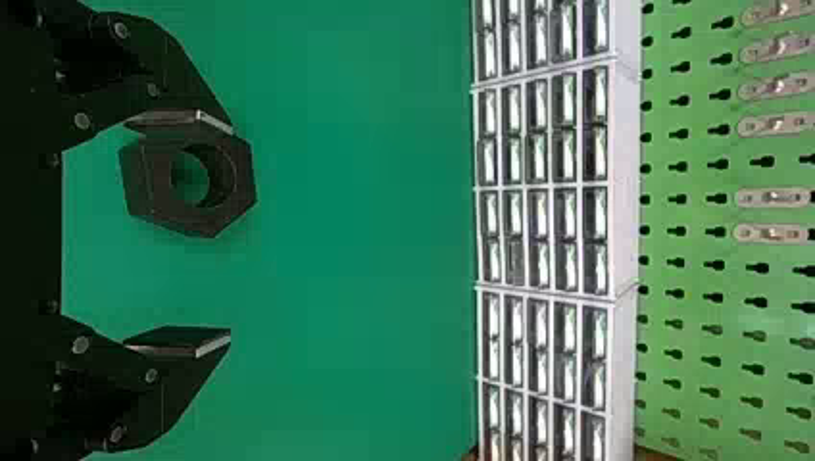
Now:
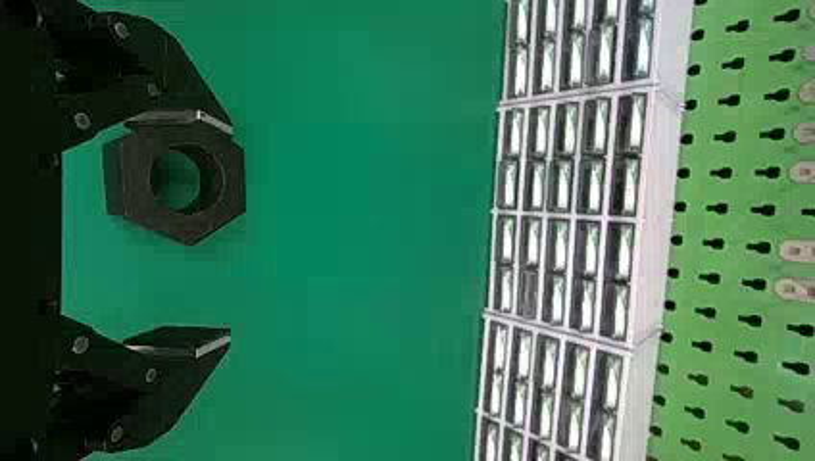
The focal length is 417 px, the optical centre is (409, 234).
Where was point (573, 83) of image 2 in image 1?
[540, 61]
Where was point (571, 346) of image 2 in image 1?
[559, 306]
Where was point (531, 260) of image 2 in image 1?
[515, 230]
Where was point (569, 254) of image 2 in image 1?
[550, 221]
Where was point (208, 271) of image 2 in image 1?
[223, 264]
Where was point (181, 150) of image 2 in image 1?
[189, 151]
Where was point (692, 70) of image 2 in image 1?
[646, 41]
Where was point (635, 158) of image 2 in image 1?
[602, 126]
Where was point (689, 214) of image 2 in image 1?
[653, 174]
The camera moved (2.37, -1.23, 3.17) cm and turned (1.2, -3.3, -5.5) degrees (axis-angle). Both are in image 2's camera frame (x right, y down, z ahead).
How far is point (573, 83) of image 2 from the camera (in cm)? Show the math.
Same point in image 1: (540, 61)
Lens distortion: small
Without the rotation = (540, 61) rotated by (-1.2, 3.3, 5.5) degrees = (582, 82)
Shift in x = 582 - 573 = 9 px, too small to triangulate
Depth by eye ≈ 56.8 cm
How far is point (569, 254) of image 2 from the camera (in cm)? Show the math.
Same point in image 1: (550, 221)
Lens distortion: small
Without the rotation = (550, 221) rotated by (-1.2, 3.3, 5.5) degrees = (577, 245)
Shift in y = 245 - 254 = -9 px, too small to triangulate
Depth by eye ≈ 57.0 cm
